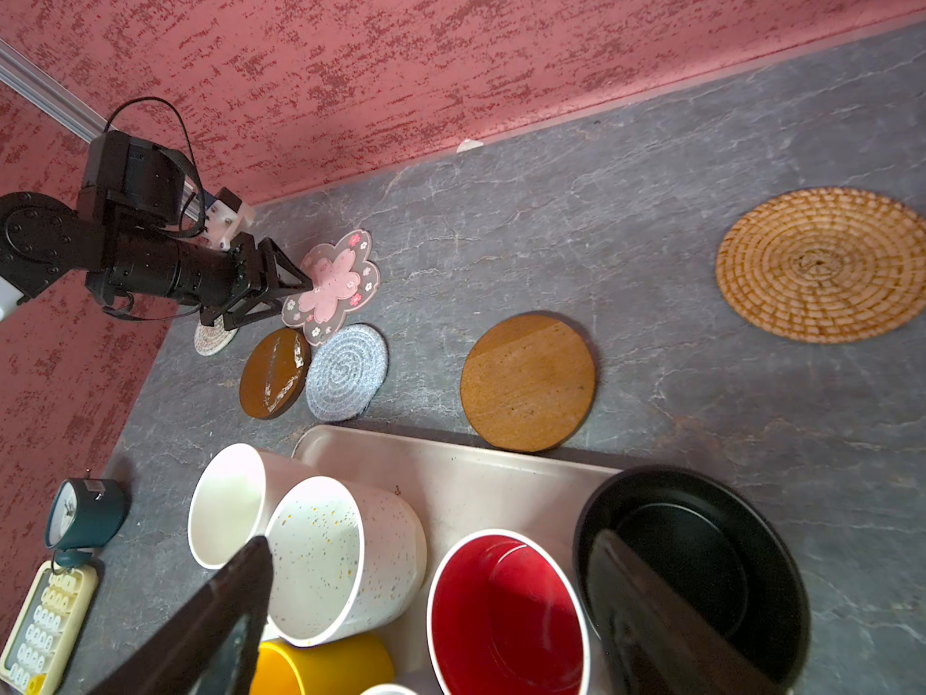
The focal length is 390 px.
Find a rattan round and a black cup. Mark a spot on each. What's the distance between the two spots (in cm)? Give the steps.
Rattan round: pixel (832, 265), depth ≈ 25.0 cm
Black cup: pixel (719, 542), depth ≈ 22.1 cm
Offset across the image ≈ 17.9 cm
Depth offset = 25.0 - 22.1 = 2.9 cm
Distance = √(offset across the image² + depth offset²) = √(17.9² + 2.9²) = 18.1 cm
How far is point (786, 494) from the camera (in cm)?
22.4
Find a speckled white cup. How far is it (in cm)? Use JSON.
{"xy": [322, 554], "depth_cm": 31.3}
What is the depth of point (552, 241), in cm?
36.7
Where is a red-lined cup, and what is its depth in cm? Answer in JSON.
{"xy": [502, 613], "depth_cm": 26.0}
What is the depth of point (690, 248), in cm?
30.2
